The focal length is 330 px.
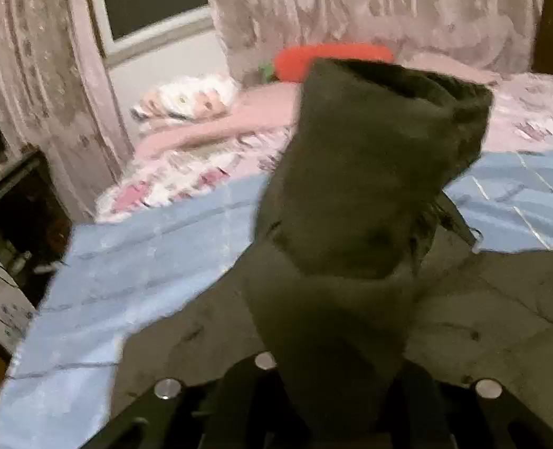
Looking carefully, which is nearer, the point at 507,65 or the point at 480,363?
the point at 480,363

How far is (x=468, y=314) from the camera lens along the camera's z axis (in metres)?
0.29

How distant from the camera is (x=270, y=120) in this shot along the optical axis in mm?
1010

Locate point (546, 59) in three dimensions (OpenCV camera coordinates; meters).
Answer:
(1.366, -0.872, 1.075)

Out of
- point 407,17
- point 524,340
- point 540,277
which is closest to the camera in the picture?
point 524,340

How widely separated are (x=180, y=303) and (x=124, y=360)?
127 millimetres

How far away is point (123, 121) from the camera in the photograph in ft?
4.53

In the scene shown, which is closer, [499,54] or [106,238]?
[106,238]

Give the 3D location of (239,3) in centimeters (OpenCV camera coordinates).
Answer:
(-18.2, -88.3, 108.8)

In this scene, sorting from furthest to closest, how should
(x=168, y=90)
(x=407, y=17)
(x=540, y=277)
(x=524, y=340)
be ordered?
1. (x=407, y=17)
2. (x=168, y=90)
3. (x=540, y=277)
4. (x=524, y=340)

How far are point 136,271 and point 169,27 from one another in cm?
118.9

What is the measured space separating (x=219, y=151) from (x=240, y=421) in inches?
37.34

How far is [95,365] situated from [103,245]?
0.35m

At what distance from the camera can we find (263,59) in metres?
1.22

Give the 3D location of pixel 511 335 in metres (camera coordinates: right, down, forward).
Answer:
(0.231, 0.117, 0.250)

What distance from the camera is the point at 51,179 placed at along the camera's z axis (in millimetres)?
1434

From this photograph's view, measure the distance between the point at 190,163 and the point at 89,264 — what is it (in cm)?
44.3

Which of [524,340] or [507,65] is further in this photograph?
[507,65]

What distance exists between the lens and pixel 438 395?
0.203 ft

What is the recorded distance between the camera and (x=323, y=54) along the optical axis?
1153 millimetres

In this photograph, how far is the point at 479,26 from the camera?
108.9 cm

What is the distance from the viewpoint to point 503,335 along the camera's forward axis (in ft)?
0.84

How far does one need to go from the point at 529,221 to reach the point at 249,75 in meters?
1.17
